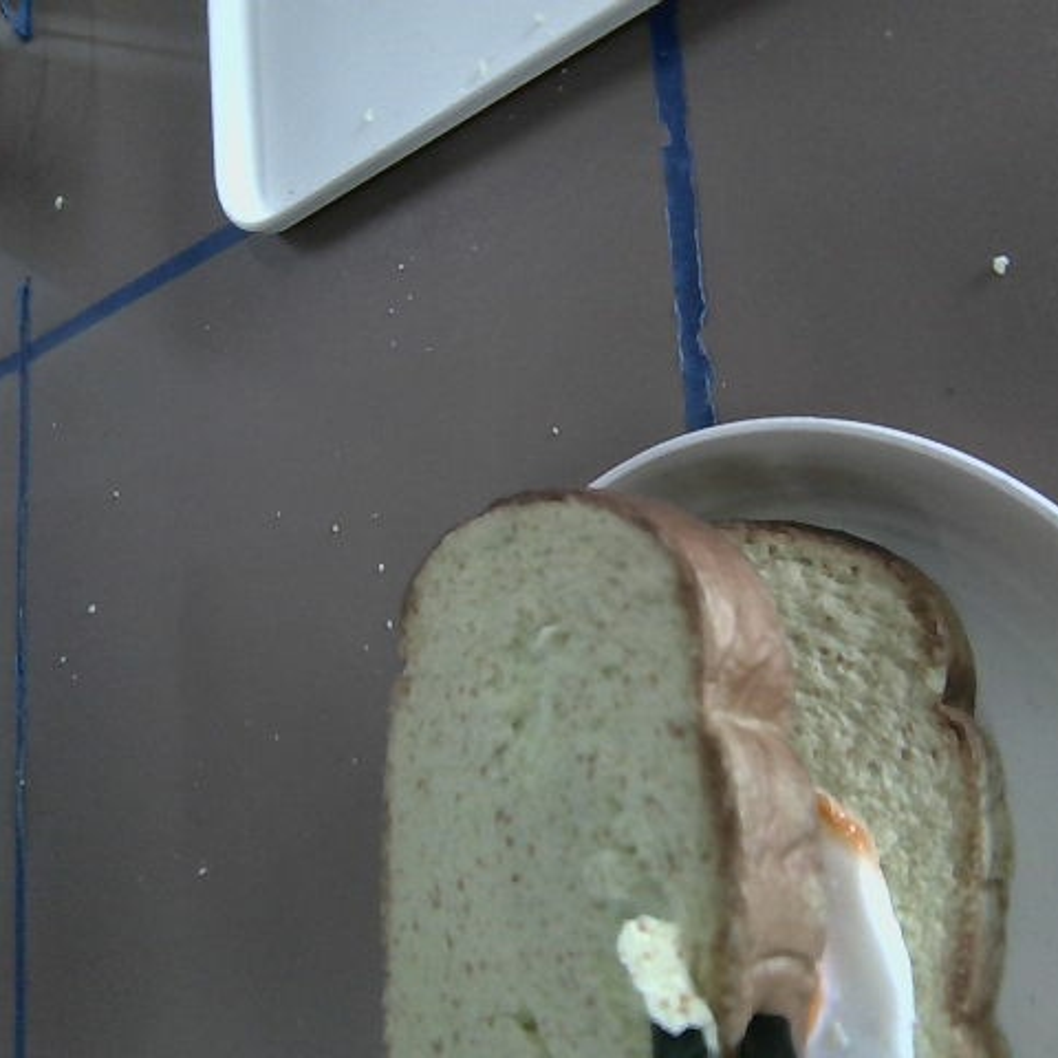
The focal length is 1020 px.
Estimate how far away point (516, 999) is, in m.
0.141
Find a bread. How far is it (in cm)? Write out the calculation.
Position in the image: (889, 737)
Endpoints: (841, 798), (993, 747)
Size in pixels = sqrt((993 - 841)**2 + (798 - 747)**2) = 160 px
Actual size ~ 3.2 cm
Distance = focal length * actual size / size in pixels = 1020 * 3.2 / 160 = 20.4 cm
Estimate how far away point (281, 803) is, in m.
0.364
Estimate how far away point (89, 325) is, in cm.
47.5
